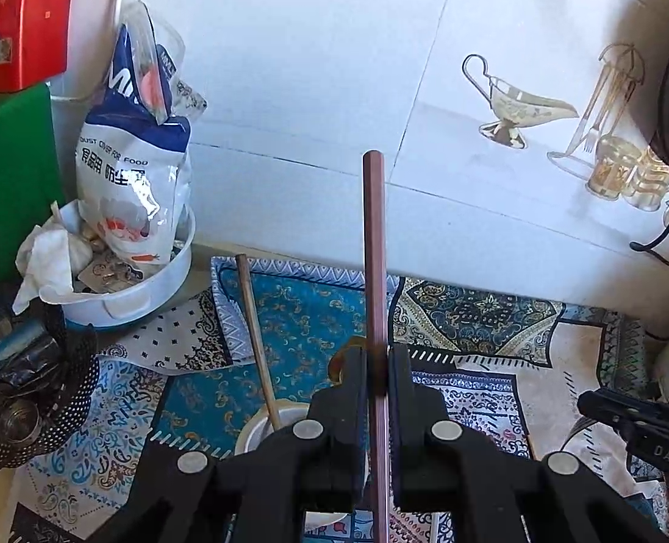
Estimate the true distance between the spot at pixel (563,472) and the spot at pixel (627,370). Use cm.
approx. 54.4 cm
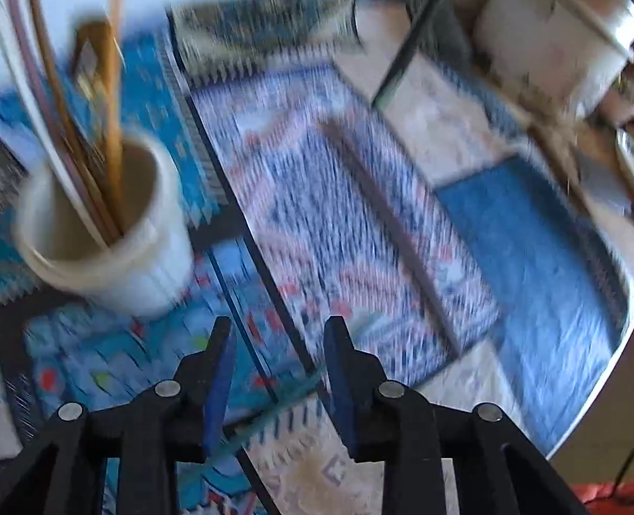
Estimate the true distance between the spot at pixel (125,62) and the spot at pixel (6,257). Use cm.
approx. 24.8 cm
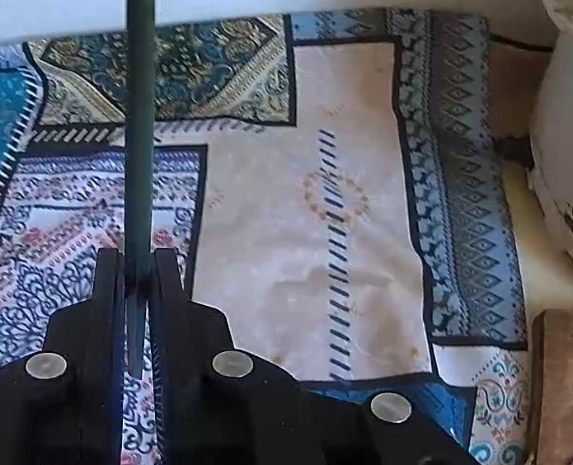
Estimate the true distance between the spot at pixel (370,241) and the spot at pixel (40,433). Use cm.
approx. 32.0 cm
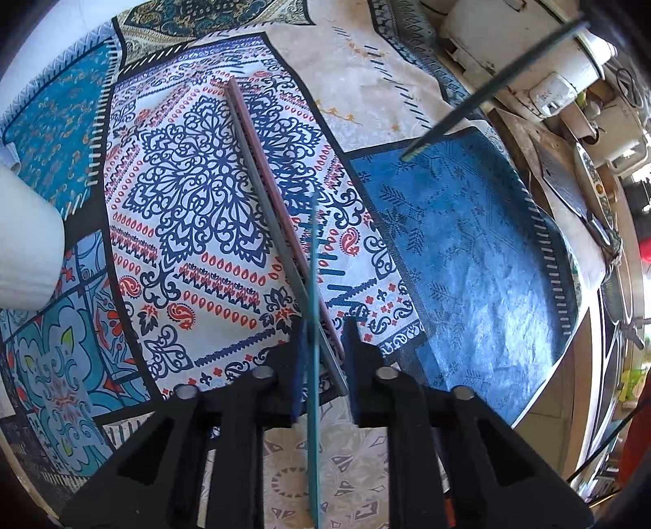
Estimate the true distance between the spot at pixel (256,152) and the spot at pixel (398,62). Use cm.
approx. 20.9 cm
